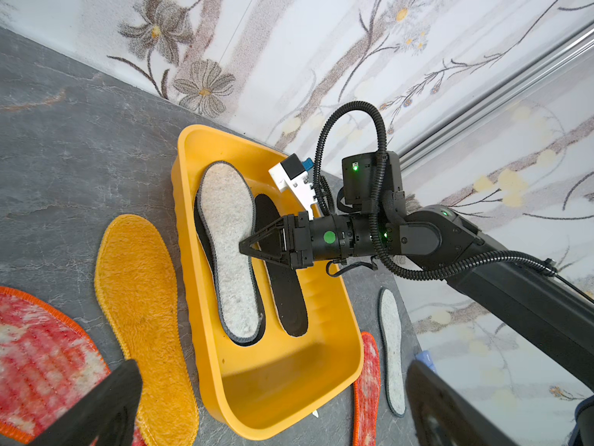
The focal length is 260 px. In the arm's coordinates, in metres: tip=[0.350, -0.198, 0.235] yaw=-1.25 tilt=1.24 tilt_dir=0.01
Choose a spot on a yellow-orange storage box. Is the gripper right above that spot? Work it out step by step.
Yellow-orange storage box: at (260, 433)
Where the gripper would land: (117, 412)
Offset right in the image: about 0.107 m
Offset up in the image: about -0.013 m
Image right, in the arm's axes = (cos(yaw), sin(yaw)) = (cos(-1.25), sin(-1.25)) = (0.315, -0.949)
Image up, in the arm's axes = (-sin(yaw), cos(yaw)) = (0.949, 0.315)
Move = offset right * image right + offset up * image up = 0.107 * (0.315, -0.949) + (-0.013) * (0.949, 0.315) = (0.021, -0.106) m
Target = tip + move = (0.350, -0.198) + (0.021, -0.106) = (0.371, -0.304) m
Length of the move = sqrt(0.021^2 + (-0.106)^2) = 0.108 m
Lined up (within 0.02 m)? 0.108 >= 0.02, so no
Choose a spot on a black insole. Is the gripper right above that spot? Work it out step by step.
Black insole: at (286, 296)
Where the gripper would land: (117, 412)
Offset right in the image: about 0.189 m
Offset up in the image: about 0.147 m
Image right, in the arm's axes = (cos(yaw), sin(yaw)) = (cos(-1.25), sin(-1.25)) = (0.315, -0.949)
Image up, in the arm's axes = (-sin(yaw), cos(yaw)) = (0.949, 0.315)
Move = offset right * image right + offset up * image up = 0.189 * (0.315, -0.949) + 0.147 * (0.949, 0.315) = (0.199, -0.133) m
Target = tip + move = (0.350, -0.198) + (0.199, -0.133) = (0.549, -0.331) m
Length of the move = sqrt(0.199^2 + (-0.133)^2) = 0.239 m
Lined up (within 0.02 m)? 0.239 >= 0.02, so no
